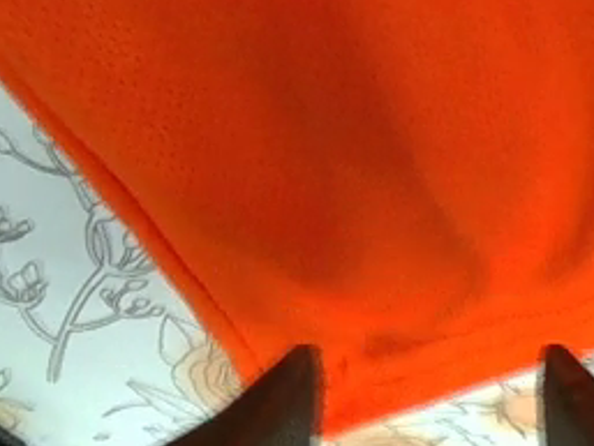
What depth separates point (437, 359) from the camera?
17.2 centimetres

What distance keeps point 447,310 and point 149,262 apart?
0.177 feet

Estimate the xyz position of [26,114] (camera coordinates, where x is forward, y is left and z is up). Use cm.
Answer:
(14.3, 4.0, 1.6)

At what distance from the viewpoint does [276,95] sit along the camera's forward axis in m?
0.135

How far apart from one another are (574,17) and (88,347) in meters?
0.114

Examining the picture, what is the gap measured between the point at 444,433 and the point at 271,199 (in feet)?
0.267

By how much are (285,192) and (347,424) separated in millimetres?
57

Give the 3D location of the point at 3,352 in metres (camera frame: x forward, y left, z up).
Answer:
(0.188, 0.057, -0.026)

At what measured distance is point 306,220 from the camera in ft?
0.497

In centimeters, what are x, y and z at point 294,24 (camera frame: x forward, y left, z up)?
(12.6, 0.0, 2.7)

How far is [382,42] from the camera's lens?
12.7 centimetres

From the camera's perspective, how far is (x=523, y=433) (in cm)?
19.9

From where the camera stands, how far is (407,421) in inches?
7.77

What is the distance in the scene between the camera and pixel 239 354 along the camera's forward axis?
6.81 inches

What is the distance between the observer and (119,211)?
0.153 metres

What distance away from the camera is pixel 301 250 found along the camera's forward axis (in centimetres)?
15.6
